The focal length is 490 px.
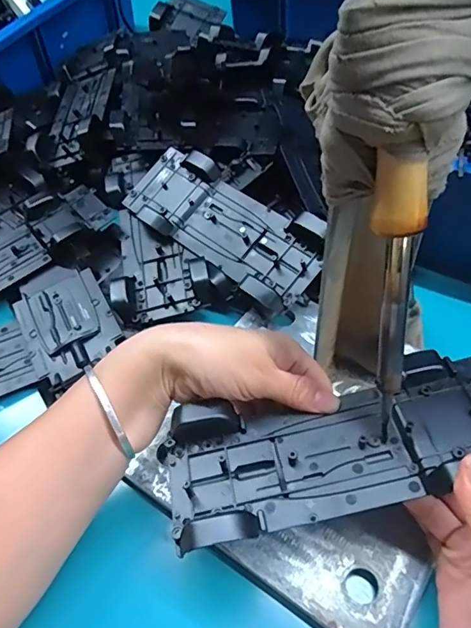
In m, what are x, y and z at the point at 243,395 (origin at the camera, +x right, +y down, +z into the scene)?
(0.004, 0.045, 0.274)

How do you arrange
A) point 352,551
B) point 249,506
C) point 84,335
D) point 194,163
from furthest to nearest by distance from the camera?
point 194,163
point 84,335
point 352,551
point 249,506

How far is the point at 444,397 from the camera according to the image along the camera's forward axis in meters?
0.273

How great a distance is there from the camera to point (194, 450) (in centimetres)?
28.2

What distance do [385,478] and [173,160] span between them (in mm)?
336

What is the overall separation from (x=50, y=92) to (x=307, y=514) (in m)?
0.531

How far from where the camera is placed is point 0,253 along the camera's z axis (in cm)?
45.2

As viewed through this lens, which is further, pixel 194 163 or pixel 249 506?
pixel 194 163

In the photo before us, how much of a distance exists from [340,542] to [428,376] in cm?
10.8

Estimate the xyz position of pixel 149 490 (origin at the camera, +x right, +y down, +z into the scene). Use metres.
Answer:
(-0.054, 0.112, 0.313)

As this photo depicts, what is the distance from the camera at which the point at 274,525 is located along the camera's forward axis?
24.7cm

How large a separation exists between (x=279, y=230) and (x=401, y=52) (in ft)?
0.777

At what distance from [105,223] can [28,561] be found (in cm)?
29.1

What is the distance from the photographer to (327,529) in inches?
11.32

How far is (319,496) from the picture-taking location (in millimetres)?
253

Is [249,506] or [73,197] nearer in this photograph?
[249,506]

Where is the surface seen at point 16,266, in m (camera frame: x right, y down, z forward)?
(-0.191, -0.041, 0.434)

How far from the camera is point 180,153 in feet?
1.516

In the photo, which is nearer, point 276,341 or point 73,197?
point 276,341

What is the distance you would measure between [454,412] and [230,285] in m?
0.196

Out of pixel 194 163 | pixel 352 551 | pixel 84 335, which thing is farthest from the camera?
pixel 194 163

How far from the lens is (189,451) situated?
0.926 ft

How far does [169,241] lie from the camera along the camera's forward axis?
440 millimetres
